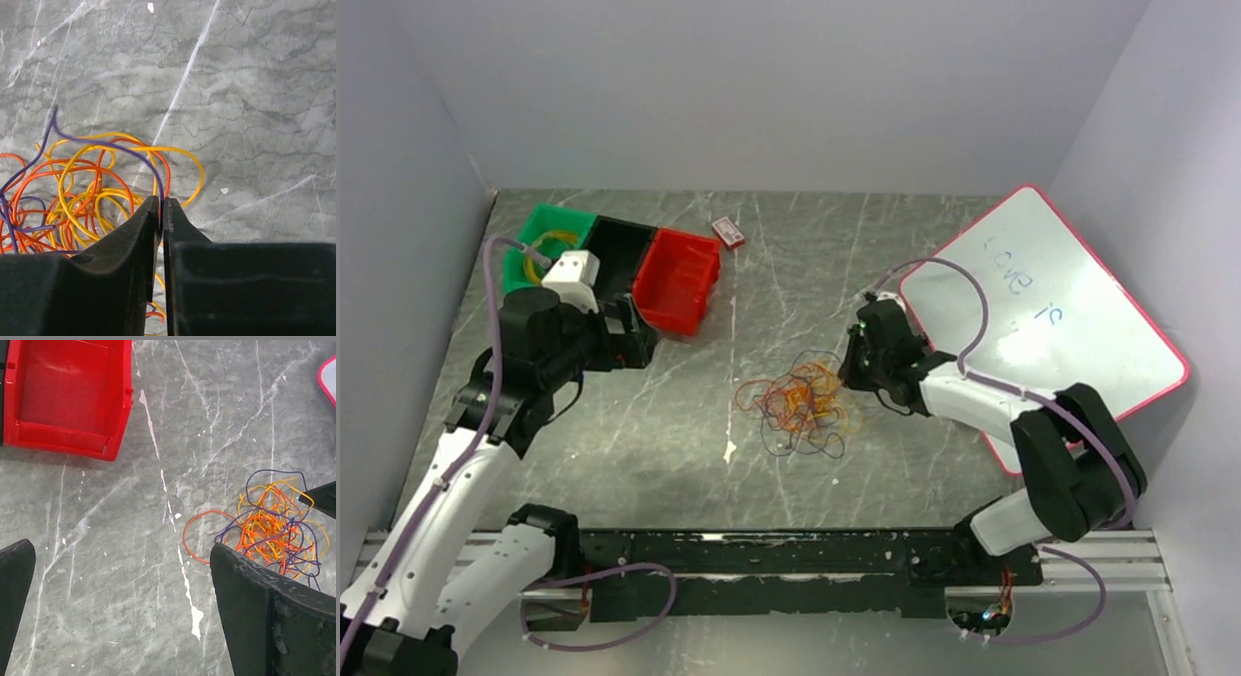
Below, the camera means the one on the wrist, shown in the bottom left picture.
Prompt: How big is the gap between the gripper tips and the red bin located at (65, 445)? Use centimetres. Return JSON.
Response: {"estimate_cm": 20.6}

